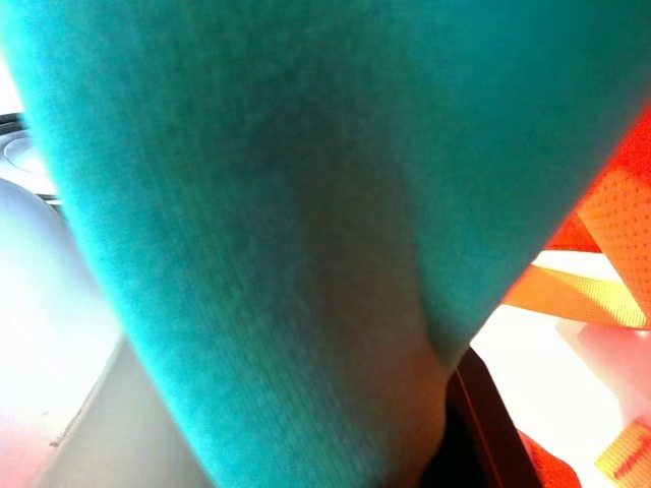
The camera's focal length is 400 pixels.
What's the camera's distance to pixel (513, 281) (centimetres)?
6.2 centimetres.
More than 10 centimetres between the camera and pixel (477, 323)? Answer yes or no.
No.
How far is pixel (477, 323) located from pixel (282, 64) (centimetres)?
4.8 centimetres.
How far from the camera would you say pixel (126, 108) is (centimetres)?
4.7 centimetres.
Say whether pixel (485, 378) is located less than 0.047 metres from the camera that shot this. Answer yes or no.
No.
